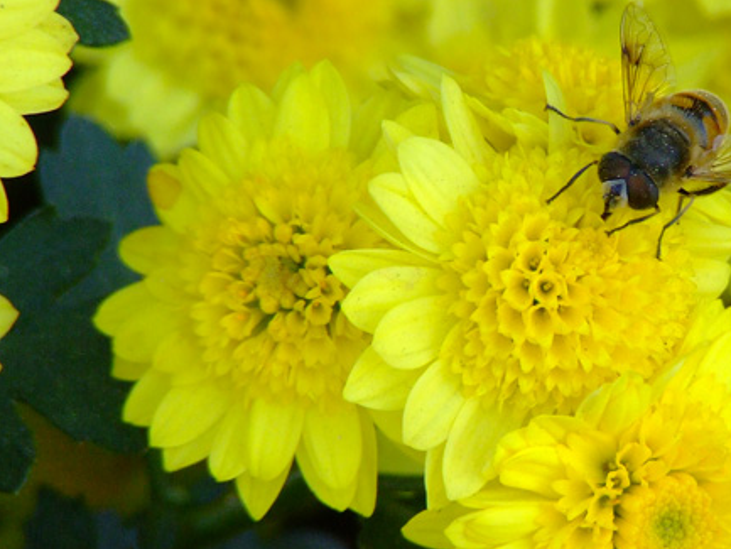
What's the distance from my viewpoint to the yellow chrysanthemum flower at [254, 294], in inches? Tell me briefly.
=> About 6.7 inches from the camera.
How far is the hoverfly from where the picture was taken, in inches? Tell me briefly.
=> Maybe 7.1 inches.
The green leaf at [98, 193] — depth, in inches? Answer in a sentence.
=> I'd say 8.0 inches.
